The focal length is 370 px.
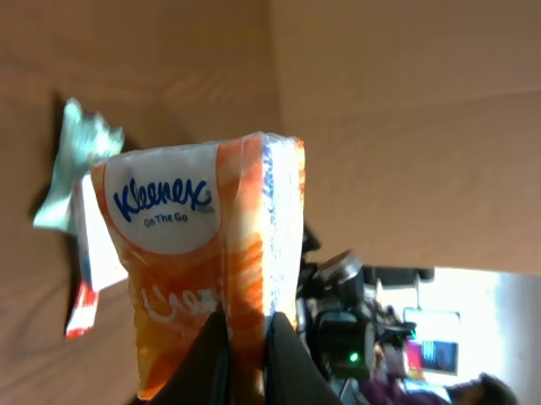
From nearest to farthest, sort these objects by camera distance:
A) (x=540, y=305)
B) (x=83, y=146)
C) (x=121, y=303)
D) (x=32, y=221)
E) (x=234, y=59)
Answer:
(x=32, y=221) → (x=83, y=146) → (x=121, y=303) → (x=234, y=59) → (x=540, y=305)

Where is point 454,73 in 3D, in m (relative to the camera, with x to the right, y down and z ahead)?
(0.377, -0.266, 0.782)

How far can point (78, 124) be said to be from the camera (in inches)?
15.33

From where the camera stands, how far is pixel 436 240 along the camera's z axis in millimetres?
863

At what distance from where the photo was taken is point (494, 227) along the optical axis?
2.700ft

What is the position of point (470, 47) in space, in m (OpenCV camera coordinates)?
(0.398, -0.311, 0.763)

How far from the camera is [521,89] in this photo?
75.3 centimetres

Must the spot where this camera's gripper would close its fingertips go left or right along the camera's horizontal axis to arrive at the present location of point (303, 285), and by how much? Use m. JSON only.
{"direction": "right", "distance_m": 0.051}

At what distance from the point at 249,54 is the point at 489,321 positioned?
2.356m

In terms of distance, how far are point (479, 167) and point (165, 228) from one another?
0.861 m

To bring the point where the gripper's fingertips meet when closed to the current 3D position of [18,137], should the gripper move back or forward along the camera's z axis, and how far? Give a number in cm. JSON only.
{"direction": "forward", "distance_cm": 24.4}

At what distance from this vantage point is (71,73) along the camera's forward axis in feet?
1.296

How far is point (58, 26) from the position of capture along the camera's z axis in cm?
37.9

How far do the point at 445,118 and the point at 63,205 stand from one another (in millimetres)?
753

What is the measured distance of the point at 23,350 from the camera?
340mm

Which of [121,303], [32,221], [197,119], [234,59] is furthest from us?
[234,59]

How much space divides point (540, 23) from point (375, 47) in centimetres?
29.0

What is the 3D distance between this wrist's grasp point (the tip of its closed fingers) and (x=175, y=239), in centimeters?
3.0

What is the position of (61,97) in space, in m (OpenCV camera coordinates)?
(-0.230, -0.116, 0.383)

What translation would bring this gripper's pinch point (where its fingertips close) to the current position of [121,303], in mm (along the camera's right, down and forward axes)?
(-185, 97, 365)

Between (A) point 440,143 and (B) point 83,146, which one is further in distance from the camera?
(A) point 440,143

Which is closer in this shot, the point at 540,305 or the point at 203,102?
the point at 203,102

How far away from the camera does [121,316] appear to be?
1.506ft

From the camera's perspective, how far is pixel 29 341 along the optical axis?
1.135 feet

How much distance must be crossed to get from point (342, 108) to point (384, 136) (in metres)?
0.117

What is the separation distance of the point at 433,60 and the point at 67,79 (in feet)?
2.327

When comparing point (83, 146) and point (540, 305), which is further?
point (540, 305)
